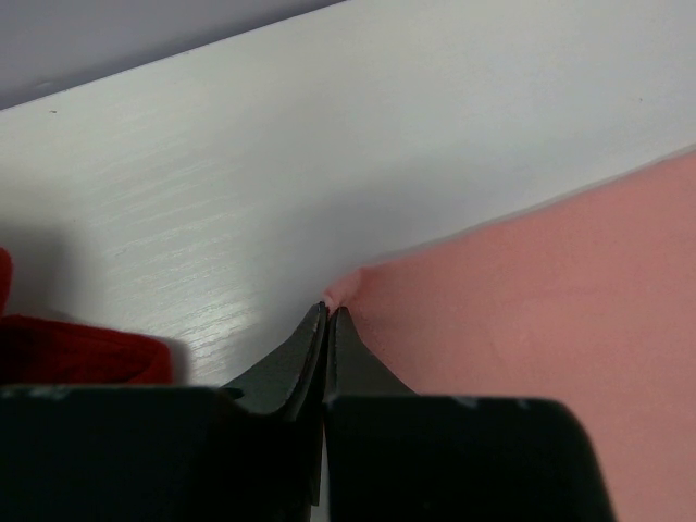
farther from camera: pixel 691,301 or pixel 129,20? pixel 691,301
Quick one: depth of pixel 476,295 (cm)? 15.6
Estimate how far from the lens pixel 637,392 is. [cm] 15.8
